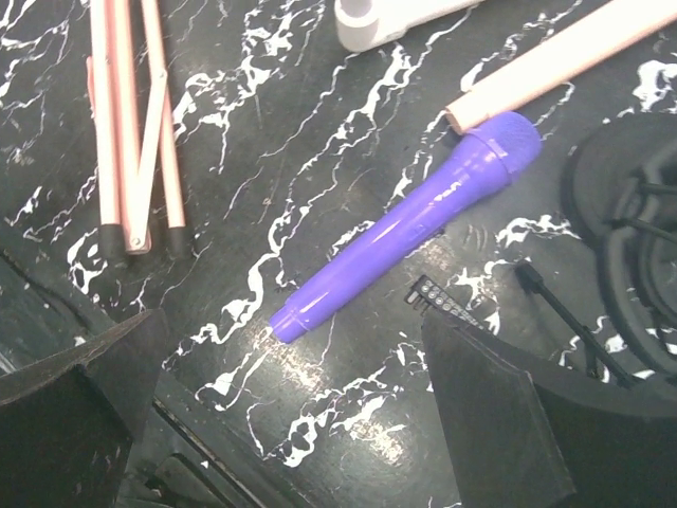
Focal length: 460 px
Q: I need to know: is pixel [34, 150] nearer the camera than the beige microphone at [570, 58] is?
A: No
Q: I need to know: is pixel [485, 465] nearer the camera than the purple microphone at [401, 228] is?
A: Yes
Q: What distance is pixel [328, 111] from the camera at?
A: About 37.8 cm
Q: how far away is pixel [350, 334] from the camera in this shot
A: About 36.1 cm
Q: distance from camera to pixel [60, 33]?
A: About 40.6 cm
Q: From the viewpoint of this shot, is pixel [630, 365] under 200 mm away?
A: No
